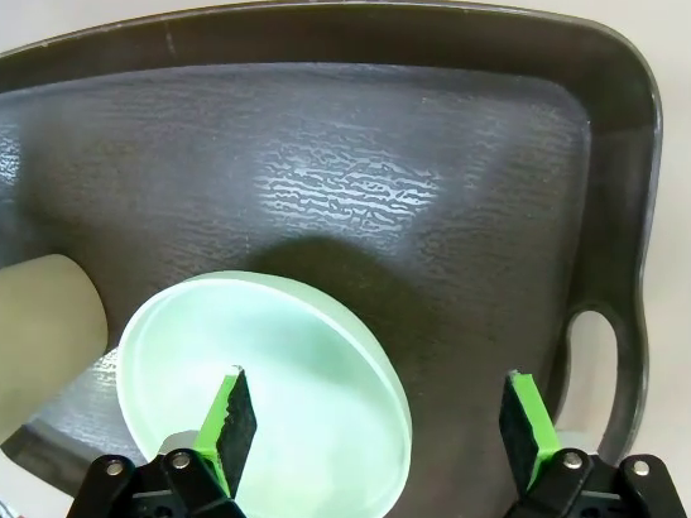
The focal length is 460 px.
The real-world distance between pixel (584,393) and pixel (204,503) is approximately 16.1 centimeters.
The camera is separated from pixel (273,421) by 18.3 centimeters.
Between pixel (204,503) and pixel (450,10), the greater distance from the camera belongs to pixel (450,10).
The range from the camera to pixel (403,166) is 16.8 centimeters.
